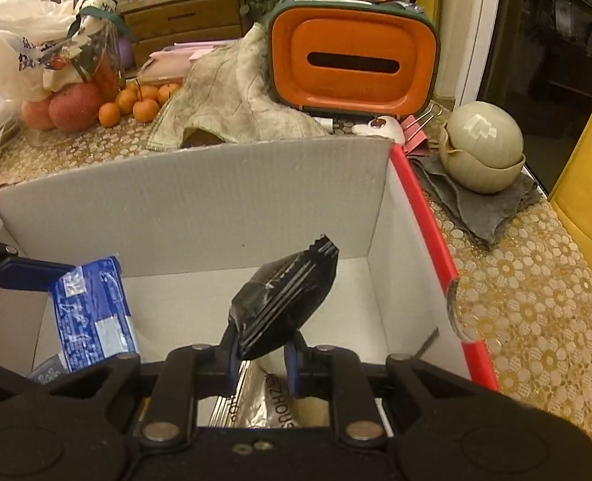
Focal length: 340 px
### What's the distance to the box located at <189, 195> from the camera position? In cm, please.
around 19.8 centimetres

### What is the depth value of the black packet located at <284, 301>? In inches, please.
around 4.5 inches

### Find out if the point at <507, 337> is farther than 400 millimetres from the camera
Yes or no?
no

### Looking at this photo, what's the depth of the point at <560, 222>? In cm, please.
around 29.9 centimetres

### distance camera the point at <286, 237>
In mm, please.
around 236 millimetres

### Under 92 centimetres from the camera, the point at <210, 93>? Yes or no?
yes

